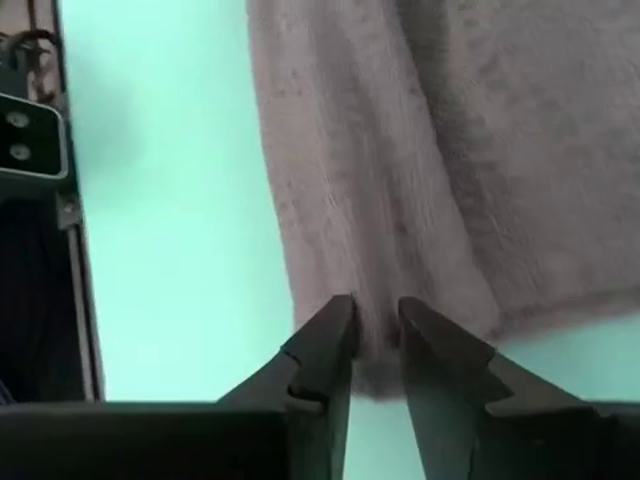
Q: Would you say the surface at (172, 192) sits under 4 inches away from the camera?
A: No.
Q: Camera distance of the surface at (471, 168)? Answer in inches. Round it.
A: 5 inches.
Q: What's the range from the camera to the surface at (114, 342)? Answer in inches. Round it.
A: 9 inches.
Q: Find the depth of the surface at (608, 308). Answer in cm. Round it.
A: 12 centimeters.
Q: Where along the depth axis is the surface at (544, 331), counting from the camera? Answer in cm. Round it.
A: 13 centimeters.
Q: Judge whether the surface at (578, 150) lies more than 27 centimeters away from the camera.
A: No.
